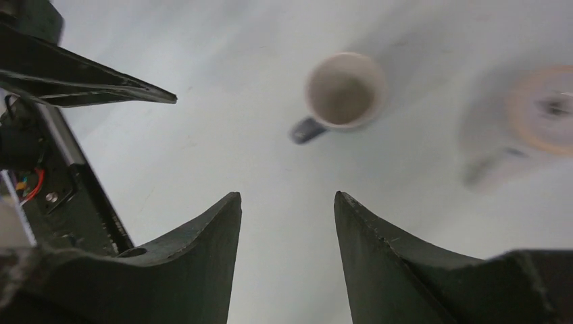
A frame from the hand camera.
The distance separating the grey-blue handle from the fingertips is 204 mm.
Measured from the fingertips, the mug @ (346, 81) is 181 mm away.
